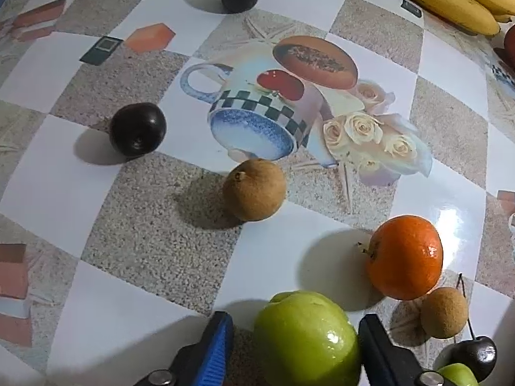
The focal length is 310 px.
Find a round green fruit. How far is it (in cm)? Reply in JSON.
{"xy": [308, 349], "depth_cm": 9.8}
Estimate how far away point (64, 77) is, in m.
0.13
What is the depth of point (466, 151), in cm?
17.4
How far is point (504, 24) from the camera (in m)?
0.25
